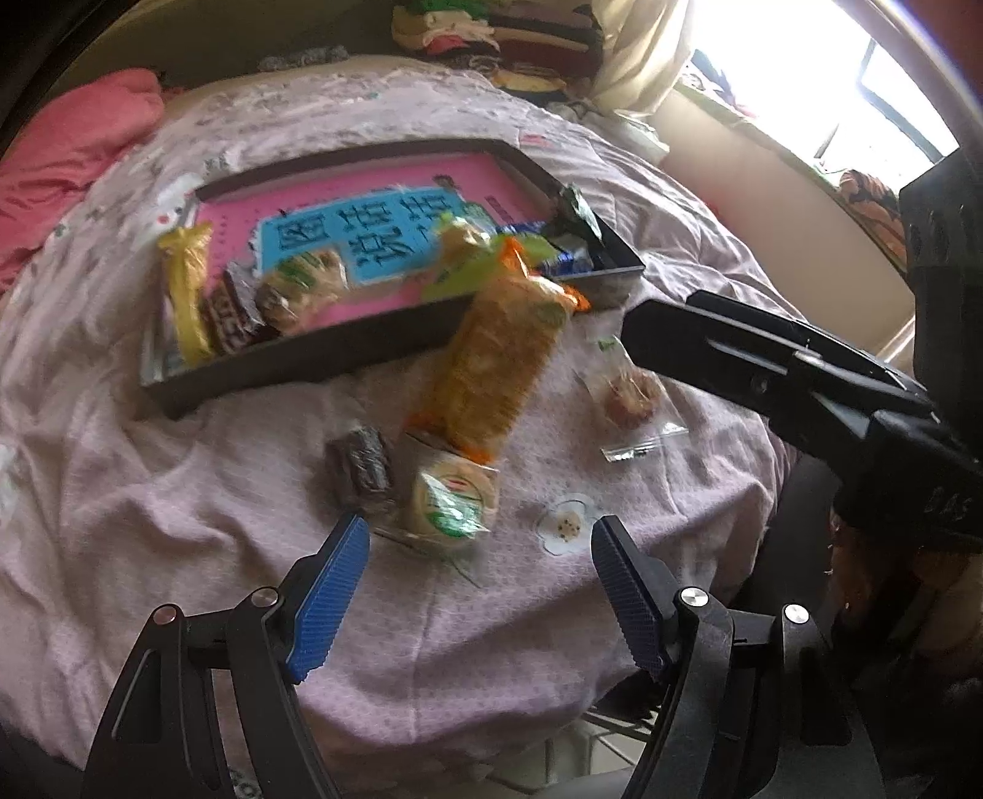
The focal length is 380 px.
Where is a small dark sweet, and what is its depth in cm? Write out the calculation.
Pixel: (360, 464)
Edge pixels: (354, 430), (365, 511)
Apparent span = √((365 - 354)² + (511 - 430)²) = 82 px
Physical span ≈ 3.4 cm
Distance from the camera = focal length × physical span / apparent span = 380 × 3.4 / 82 = 15.8 cm
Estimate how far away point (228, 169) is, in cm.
27.0
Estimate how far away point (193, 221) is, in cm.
20.8
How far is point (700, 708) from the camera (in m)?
0.04
